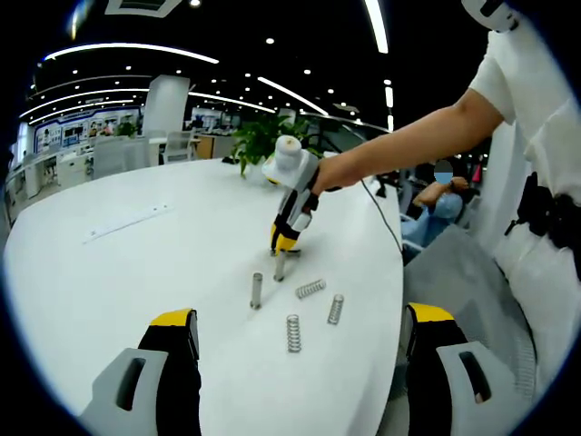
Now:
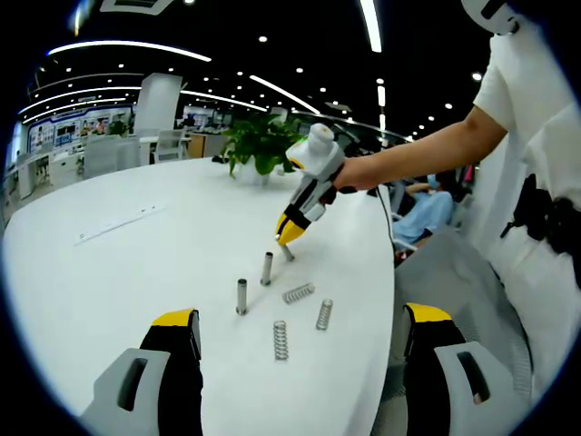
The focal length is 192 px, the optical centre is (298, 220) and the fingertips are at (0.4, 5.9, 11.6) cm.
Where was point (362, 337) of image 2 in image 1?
[372, 332]
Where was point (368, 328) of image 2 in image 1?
[376, 324]
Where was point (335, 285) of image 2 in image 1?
[345, 281]
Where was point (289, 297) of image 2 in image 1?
[301, 292]
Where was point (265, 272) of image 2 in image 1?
[278, 268]
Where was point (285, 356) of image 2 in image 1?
[298, 349]
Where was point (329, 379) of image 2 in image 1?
[340, 372]
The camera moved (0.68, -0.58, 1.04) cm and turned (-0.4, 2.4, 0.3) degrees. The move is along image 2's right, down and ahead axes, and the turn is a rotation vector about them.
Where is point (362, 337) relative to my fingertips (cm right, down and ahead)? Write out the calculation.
Match in image 1: (372, 332)
Lens distortion: too large to triangulate
Depth ≈ 22.9 cm
Right of the camera ≈ 9.3 cm
Down from the camera ≈ 16.8 cm
Offset = (right, down, depth) − fingertips = (9.3, 16.8, 22.9) − (0.4, 5.9, 11.6) = (8.9, 10.9, 11.3) cm
Would the fingertips close on that exact spot? no
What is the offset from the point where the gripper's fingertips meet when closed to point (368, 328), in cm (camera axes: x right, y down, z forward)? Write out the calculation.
Match in image 1: (376, 324)
Lens distortion: too large to triangulate
Depth ≈ 24.5 cm
Right of the camera ≈ 10.6 cm
Down from the camera ≈ 16.4 cm
Offset = (right, down, depth) − fingertips = (10.6, 16.4, 24.5) − (0.4, 5.9, 11.6) = (10.2, 10.5, 12.9) cm
Would the fingertips close on that exact spot? no
